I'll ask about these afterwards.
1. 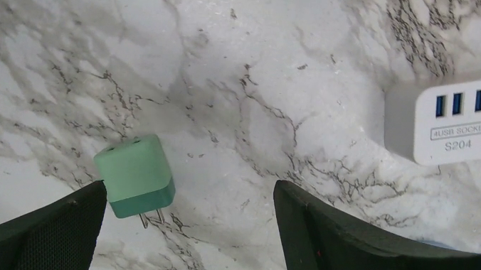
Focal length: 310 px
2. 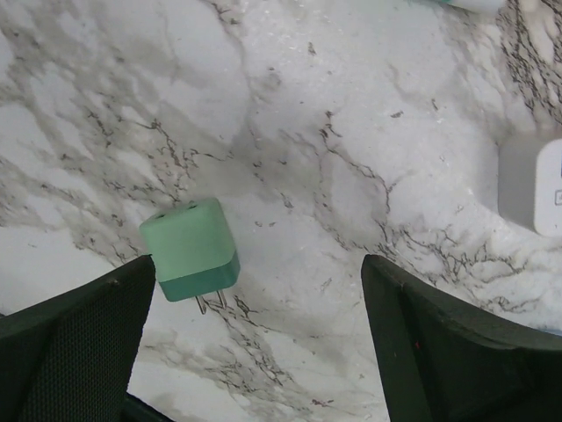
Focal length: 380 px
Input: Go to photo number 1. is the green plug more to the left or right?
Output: Left
